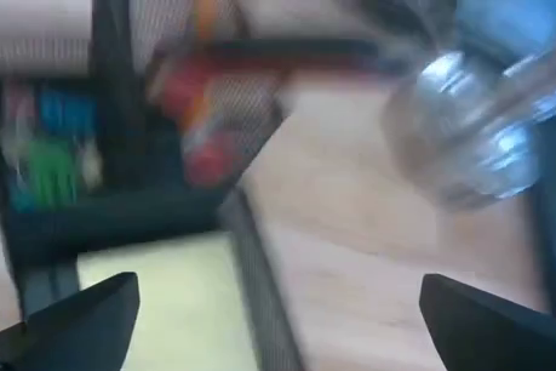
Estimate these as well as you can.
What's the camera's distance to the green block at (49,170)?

Around 17.4 cm

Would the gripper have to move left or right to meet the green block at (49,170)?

Left

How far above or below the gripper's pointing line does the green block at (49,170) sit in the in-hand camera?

1.5 cm up

